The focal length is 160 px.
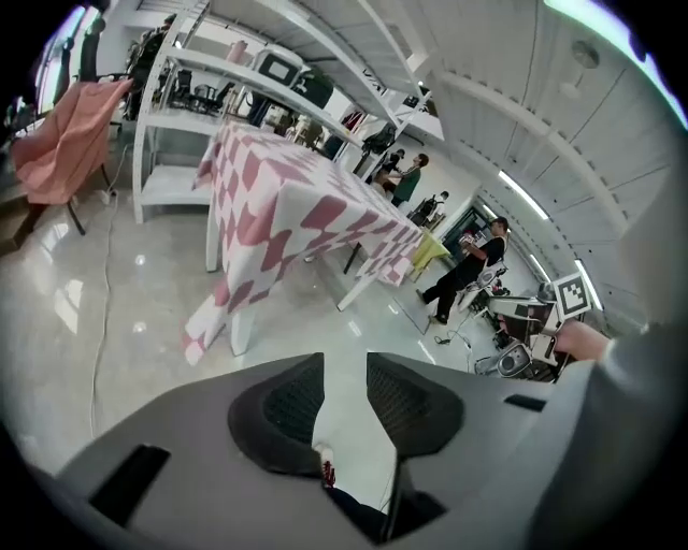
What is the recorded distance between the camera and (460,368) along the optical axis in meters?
1.54

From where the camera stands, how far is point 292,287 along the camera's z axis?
42.47 inches

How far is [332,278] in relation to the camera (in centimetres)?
138.9

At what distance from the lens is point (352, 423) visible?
64.7cm

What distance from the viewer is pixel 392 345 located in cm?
123.0

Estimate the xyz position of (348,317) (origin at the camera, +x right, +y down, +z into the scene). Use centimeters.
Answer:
(3.6, 33.0, 118.5)

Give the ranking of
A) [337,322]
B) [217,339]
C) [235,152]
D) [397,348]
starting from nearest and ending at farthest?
[235,152] → [217,339] → [337,322] → [397,348]

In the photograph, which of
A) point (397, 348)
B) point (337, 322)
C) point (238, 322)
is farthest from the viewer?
point (397, 348)

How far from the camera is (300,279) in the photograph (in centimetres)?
116.8

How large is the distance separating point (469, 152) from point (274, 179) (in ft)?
15.25

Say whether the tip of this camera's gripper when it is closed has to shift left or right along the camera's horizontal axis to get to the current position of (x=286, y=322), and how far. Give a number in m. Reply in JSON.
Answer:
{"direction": "left", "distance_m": 0.334}

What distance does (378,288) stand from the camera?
5.686 feet

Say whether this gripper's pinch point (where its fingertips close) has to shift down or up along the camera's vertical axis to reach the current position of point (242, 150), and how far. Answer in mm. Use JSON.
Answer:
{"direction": "up", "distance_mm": 308}

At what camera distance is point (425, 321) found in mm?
1823

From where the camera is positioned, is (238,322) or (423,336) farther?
(423,336)

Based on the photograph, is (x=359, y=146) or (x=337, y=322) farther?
(x=359, y=146)

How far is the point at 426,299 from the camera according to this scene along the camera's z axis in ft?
7.30

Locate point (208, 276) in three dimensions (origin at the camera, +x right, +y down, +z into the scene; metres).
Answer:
(-0.762, 0.019, 0.758)

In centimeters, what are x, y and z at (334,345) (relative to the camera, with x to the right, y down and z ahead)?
(-5.6, 44.4, 94.7)

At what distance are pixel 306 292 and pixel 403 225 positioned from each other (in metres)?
0.81

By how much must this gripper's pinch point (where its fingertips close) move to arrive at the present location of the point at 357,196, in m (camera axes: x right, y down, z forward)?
(0.024, -0.240, 0.260)

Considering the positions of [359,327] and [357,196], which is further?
[359,327]

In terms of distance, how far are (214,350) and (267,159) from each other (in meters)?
0.77

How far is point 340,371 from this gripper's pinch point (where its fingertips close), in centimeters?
89.1

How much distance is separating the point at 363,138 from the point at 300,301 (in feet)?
6.87

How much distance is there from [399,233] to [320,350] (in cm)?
73.9

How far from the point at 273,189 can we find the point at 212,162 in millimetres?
624
